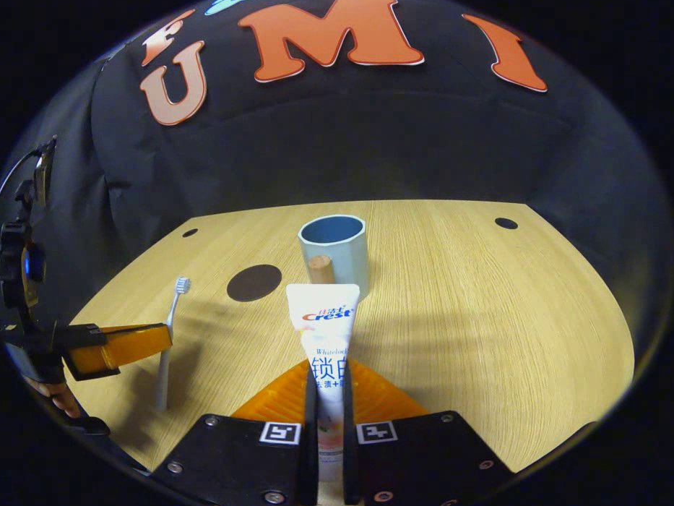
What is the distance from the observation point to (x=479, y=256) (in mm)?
298

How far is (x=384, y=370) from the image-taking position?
0.178 meters

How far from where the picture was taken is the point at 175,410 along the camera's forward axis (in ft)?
0.450

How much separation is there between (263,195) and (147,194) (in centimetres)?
46.4

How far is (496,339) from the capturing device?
17.7 cm

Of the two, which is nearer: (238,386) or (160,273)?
(238,386)

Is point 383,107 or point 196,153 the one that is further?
point 196,153

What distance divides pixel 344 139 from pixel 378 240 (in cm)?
26.2

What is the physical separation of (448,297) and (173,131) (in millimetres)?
772

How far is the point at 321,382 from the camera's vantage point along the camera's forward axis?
110 millimetres

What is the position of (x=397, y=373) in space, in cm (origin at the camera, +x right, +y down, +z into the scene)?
(5.5, 11.8, 17.3)

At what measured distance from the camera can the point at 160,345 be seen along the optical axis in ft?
0.497

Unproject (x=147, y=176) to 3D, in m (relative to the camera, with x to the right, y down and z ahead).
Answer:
(-0.632, -0.305, 0.543)

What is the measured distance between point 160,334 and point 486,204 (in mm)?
625

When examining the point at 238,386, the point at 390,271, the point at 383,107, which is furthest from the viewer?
the point at 383,107

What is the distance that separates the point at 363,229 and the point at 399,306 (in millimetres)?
104

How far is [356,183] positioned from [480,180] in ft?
0.958

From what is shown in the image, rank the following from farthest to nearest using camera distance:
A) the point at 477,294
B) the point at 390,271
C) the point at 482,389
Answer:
the point at 390,271 > the point at 477,294 > the point at 482,389

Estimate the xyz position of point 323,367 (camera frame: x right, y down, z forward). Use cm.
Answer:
(-0.7, 7.4, 11.7)

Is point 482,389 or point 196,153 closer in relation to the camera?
point 482,389

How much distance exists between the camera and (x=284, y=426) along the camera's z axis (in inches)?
2.41

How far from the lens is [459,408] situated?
0.128 meters

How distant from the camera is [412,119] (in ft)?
1.226
